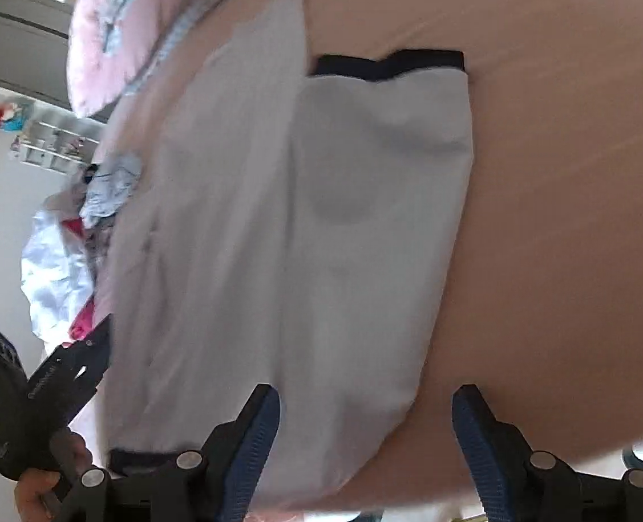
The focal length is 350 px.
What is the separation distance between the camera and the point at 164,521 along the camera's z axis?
5.0 centimetres

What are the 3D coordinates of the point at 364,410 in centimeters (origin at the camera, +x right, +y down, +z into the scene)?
(1.5, 5.4, 11.8)

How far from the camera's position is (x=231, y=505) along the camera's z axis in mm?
63

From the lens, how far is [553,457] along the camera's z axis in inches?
2.32

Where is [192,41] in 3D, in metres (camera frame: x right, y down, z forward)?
(-0.213, -0.347, 0.448)

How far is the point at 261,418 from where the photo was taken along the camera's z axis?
93 mm

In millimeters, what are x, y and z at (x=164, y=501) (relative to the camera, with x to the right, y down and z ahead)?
(-35, 49, 56)

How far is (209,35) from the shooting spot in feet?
1.247

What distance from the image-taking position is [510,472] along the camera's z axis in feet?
0.198

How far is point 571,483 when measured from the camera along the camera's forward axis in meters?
0.050

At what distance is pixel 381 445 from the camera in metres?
0.114

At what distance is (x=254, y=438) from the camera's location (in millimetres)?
87
